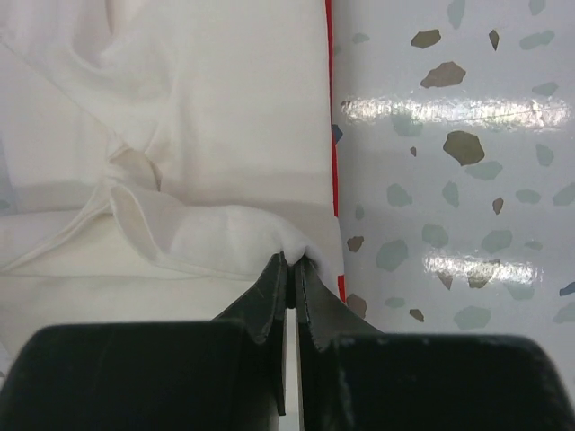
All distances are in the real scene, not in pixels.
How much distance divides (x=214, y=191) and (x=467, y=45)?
0.15m

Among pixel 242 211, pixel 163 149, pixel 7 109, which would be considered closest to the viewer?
pixel 242 211

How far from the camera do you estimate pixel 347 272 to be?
214 millimetres

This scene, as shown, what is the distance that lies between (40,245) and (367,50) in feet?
0.69

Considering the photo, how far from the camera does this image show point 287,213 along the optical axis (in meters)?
0.19

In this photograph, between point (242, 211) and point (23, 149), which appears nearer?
point (242, 211)

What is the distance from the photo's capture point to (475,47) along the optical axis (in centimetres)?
17.2

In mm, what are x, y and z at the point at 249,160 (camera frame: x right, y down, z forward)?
(-25, -34, 196)

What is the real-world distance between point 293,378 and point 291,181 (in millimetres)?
129

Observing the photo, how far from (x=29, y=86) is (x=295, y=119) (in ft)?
0.58

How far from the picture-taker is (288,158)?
0.19 metres

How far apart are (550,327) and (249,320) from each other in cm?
19.3

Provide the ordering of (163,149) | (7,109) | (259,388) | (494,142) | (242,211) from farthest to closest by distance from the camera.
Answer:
1. (7,109)
2. (163,149)
3. (494,142)
4. (242,211)
5. (259,388)

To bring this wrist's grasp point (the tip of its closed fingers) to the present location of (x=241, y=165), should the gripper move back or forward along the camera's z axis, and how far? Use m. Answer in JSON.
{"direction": "forward", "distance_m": 0.048}

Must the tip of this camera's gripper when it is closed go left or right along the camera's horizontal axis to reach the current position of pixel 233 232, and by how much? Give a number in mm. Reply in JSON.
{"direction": "left", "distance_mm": 26}

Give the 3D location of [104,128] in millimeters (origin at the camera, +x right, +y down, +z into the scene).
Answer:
(-117, -57, 215)

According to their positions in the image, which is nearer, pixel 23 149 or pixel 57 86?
pixel 57 86

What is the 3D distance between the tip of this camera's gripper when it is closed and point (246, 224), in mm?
25

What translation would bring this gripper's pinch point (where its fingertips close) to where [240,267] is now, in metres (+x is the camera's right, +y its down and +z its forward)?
(-0.023, 0.003, 0.009)

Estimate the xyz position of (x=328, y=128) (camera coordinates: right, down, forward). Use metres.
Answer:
(0.017, -0.048, 0.183)

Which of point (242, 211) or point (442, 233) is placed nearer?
point (242, 211)

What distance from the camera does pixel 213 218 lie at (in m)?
0.16

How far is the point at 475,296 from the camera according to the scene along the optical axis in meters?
0.20

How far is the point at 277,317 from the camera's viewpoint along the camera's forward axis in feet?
0.27

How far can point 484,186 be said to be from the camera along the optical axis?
0.609 feet

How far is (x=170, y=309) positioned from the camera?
0.22 meters

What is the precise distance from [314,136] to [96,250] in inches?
5.39
